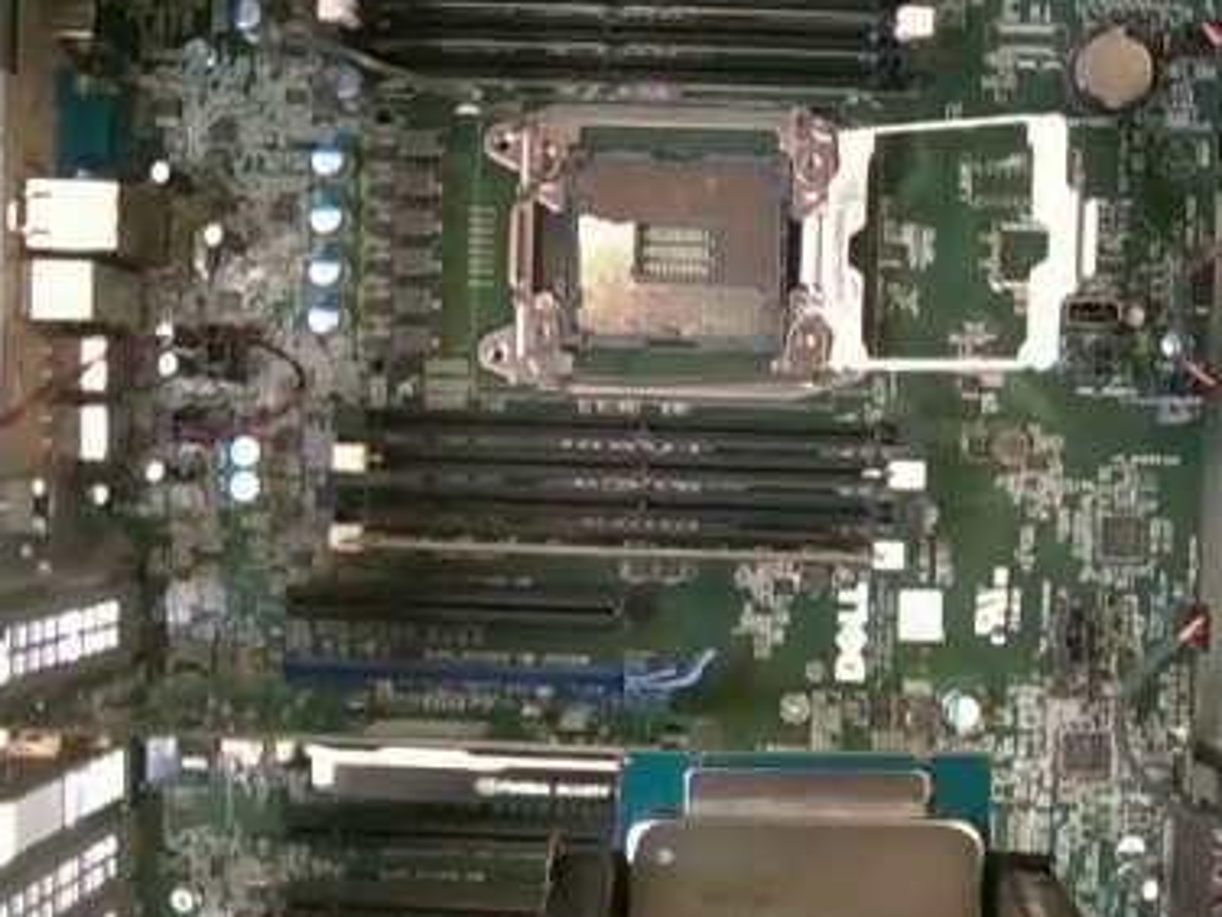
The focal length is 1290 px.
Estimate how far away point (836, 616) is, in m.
0.35
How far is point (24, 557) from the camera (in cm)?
31.8
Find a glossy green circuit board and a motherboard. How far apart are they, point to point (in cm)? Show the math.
Glossy green circuit board: at (1031, 580), depth ≈ 34.7 cm
Motherboard: at (677, 313), depth ≈ 34.2 cm
Gap in the image plane ≈ 11.9 cm
Depth gap = 34.7 - 34.2 = 0.5 cm
Distance = sqrt(gap in the image plane^2 + depth gap^2) = sqrt(11.9^2 + 0.5^2) = 11.9 cm
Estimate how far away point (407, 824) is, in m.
0.35
